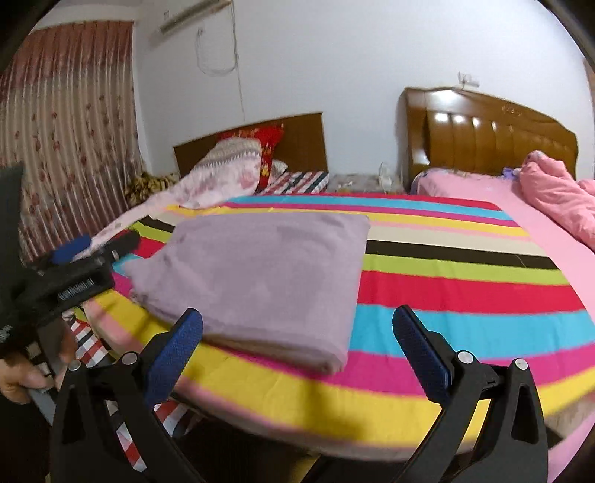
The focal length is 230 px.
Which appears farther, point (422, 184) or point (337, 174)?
point (337, 174)

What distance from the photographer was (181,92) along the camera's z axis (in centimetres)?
162.4

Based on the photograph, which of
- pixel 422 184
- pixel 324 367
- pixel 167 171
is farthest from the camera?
pixel 167 171

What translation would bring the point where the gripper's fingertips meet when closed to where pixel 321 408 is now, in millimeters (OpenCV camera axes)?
(17, 92, 21)

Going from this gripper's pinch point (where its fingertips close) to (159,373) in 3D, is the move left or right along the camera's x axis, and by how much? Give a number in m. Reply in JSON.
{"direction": "left", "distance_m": 0.051}

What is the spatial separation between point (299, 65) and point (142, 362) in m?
1.872

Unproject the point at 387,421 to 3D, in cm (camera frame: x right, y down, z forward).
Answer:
(6.8, 13.4, 12.9)

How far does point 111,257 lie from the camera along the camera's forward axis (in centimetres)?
12.9

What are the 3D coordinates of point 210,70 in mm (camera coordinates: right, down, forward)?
(-775, -1554, 1465)

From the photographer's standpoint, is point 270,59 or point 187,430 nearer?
point 187,430

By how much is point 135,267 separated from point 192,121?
206.8 cm

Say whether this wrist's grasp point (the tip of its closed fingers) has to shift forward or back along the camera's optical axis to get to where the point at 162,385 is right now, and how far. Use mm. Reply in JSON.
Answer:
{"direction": "back", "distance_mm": 67}

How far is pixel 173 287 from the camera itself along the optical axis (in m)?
0.237

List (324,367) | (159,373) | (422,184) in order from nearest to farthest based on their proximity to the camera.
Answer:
(159,373) → (324,367) → (422,184)

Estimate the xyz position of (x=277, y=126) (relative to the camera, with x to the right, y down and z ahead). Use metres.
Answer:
(-0.159, -0.922, 1.570)

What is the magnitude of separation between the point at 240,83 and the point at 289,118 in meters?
0.567

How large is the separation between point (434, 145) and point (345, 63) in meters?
0.845

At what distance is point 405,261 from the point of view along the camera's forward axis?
30.7 centimetres

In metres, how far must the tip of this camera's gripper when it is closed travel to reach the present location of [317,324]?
0.065

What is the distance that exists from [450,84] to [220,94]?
1.831 metres

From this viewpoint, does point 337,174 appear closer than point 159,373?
No

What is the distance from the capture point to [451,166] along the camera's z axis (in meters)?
1.196

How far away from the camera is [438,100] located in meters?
1.080

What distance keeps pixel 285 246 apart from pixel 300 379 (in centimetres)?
17.1

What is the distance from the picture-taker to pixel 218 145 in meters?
1.518

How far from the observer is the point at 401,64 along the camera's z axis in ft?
3.611

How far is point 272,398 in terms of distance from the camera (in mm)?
163
